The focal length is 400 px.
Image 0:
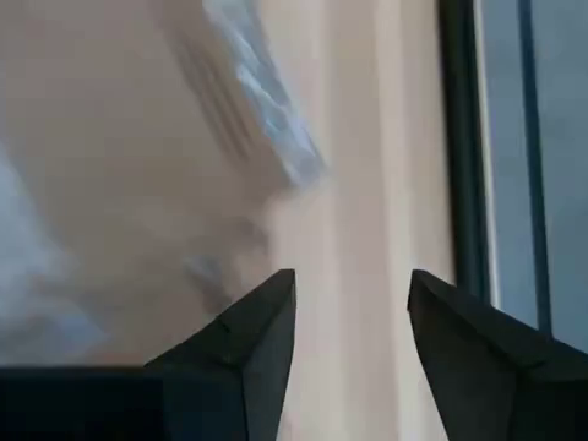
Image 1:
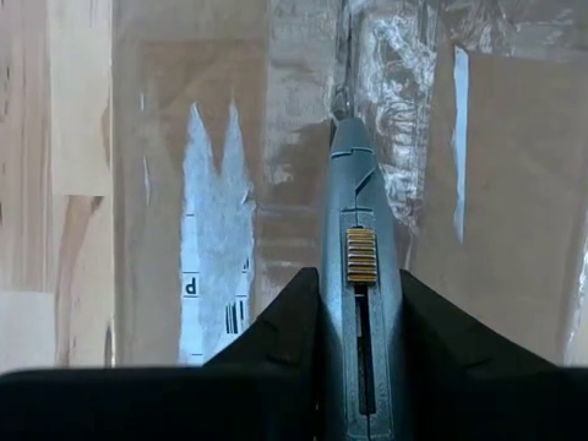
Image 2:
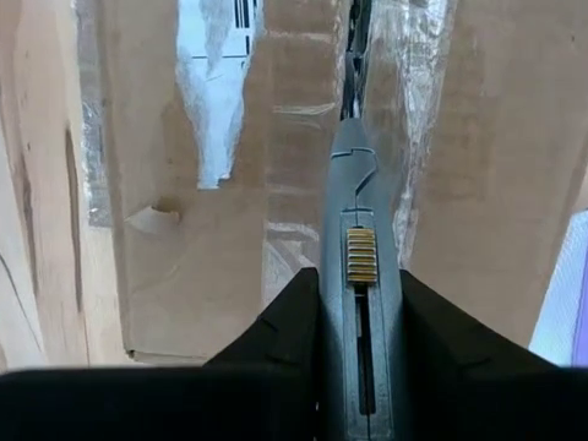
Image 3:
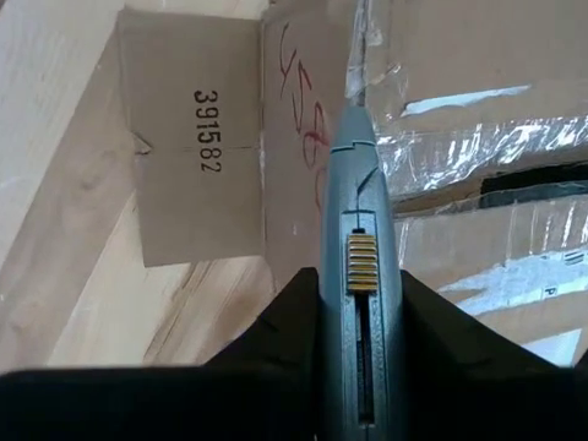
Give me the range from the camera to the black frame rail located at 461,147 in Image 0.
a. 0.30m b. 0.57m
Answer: a
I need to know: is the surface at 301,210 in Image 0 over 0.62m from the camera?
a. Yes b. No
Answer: b
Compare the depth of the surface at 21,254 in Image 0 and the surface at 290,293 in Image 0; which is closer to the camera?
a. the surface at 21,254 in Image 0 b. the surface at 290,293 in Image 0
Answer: b
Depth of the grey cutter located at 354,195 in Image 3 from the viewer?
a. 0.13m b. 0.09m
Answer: b
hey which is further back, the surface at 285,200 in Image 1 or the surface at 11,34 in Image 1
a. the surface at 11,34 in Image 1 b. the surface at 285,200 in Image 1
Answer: a
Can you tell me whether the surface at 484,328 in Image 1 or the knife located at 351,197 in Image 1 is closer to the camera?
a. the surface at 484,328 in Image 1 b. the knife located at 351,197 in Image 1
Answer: a
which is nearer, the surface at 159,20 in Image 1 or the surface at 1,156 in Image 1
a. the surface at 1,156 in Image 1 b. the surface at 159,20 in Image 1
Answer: b
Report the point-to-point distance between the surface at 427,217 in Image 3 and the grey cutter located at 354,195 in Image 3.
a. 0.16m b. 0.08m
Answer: b
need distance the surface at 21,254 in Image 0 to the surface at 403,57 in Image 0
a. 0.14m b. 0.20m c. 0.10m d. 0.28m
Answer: d
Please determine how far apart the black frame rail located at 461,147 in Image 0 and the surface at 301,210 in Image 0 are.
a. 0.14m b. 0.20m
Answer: a
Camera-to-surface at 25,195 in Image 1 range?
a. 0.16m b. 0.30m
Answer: b
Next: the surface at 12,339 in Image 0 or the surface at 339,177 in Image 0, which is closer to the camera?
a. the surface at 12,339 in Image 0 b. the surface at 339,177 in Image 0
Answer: a
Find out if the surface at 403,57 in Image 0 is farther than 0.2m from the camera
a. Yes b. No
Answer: a
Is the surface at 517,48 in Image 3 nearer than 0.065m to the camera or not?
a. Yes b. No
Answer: b
